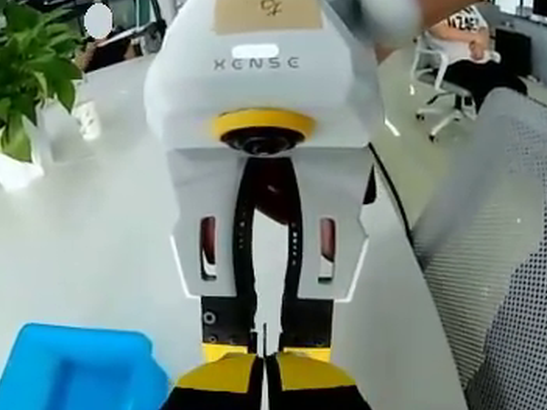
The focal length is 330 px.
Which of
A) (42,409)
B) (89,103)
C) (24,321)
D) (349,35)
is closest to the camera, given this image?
(349,35)

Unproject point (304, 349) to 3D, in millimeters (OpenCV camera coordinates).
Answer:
(14, 62, 132)

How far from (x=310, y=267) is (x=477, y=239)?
0.185 metres

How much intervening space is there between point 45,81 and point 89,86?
86.2 cm

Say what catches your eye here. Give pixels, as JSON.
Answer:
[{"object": "tweezers", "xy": [259, 335]}]

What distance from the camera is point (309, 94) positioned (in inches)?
2.83

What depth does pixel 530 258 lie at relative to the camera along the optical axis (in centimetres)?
18.4

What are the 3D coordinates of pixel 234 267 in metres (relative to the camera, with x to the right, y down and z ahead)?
(-0.016, 0.026, 0.136)

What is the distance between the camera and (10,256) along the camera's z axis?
1.119ft

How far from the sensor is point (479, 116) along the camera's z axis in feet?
0.755

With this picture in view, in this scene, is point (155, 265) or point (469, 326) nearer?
point (469, 326)

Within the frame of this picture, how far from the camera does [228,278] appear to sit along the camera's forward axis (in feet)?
0.445

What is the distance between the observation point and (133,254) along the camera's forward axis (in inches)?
12.82

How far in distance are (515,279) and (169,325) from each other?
27.8 centimetres

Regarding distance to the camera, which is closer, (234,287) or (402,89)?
(234,287)

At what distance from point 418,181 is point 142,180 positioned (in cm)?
160.6

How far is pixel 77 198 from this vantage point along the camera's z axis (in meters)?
0.432

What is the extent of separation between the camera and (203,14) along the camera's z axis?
0.230 feet
